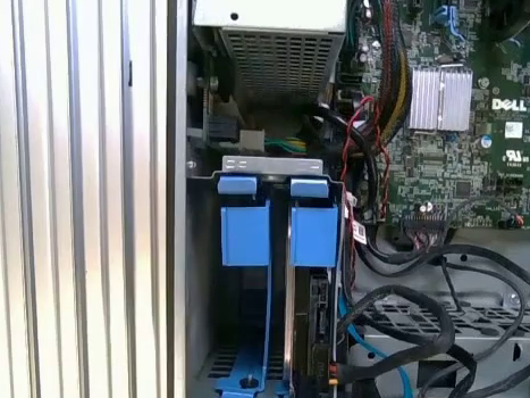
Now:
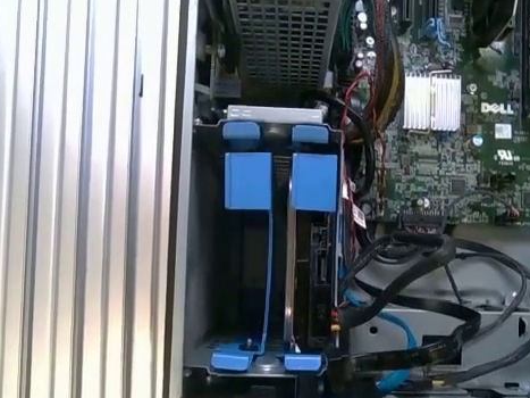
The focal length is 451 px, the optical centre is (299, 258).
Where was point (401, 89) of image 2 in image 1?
[408, 99]
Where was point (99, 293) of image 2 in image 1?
[99, 296]
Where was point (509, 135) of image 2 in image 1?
[519, 135]
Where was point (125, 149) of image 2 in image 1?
[117, 147]
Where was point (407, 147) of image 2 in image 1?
[412, 148]
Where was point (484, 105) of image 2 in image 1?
[495, 101]
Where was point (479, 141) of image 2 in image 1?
[488, 142]
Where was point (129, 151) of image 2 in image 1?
[122, 149]
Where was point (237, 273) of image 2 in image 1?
[237, 278]
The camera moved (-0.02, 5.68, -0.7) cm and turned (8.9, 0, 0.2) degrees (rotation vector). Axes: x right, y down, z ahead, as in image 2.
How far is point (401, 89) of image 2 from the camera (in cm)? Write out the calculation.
Match in image 1: (408, 99)
Lens distortion: small
Corrected for the turn = (408, 99) rotated by (-8.9, 0, -0.2) degrees = (403, 174)
Disparity in y = 174 - 89 = 85 px
Pixels from centre = 174 - 258 = -84 px
Depth = (focal length * move down - pixels from centre * move ahead) / disparity = (451 * 5.68 - (-84) * (-0.7)) / 85 = (2561.68 - 58.8) / 85 = 2502.88 / 85 = 29.4 cm
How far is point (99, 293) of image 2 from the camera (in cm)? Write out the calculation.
Match in image 1: (99, 296)
Lens distortion: small
Corrected for the turn = (99, 296) rotated by (-8.9, 0, -0.2) degrees = (94, 369)
Disparity in y = 369 - 293 = 76 px
Pixels from centre = 369 - 258 = 111 px
Depth = (focal length * move down - pixels from centre * move ahead) / disparity = (451 * 5.68 - 111 * (-0.7)) / 76 = (2561.68 - (-77.7)) / 76 = 2639.38 / 76 = 34.7 cm
